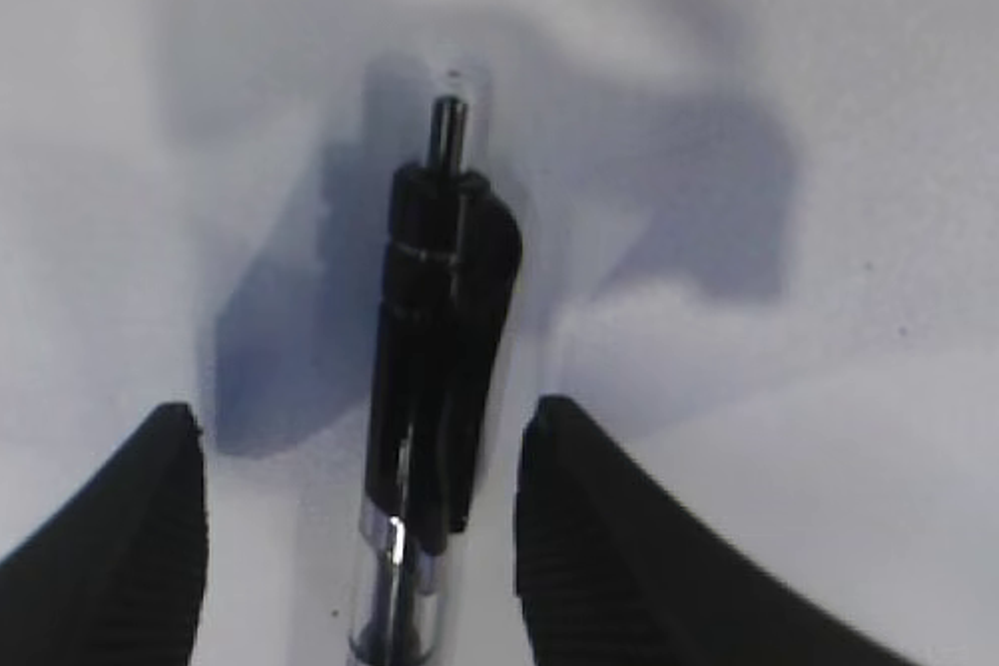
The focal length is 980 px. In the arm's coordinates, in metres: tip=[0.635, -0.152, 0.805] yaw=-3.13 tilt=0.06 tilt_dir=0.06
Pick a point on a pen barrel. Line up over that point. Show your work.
Pen barrel: pixel (425, 419)
Going straight down, the gripper lands at: (355, 421)
Gap right in the image ≈ 0.009 m
Gap up in the image ≈ 0.002 m
Image right, in the arm's axes = (cos(yaw), sin(yaw)) = (cos(-3.13), sin(-3.13)) = (-1.000, -0.012)
Image up, in the arm's axes = (-sin(yaw), cos(yaw)) = (0.012, -1.000)
Move = gap right * image right + gap up * image up = 0.009 * (-1.000, -0.012) + 0.002 * (0.012, -1.000) = (-0.009, -0.002) m
Goal = tip + move = (0.635, -0.152) + (-0.009, -0.002) = (0.626, -0.154) m
Distance to move = sqrt((-0.009)^2 + (-0.002)^2) = 0.009 m
Lined up to begin with (within 0.02 m)? 0.009 < 0.02, so yes
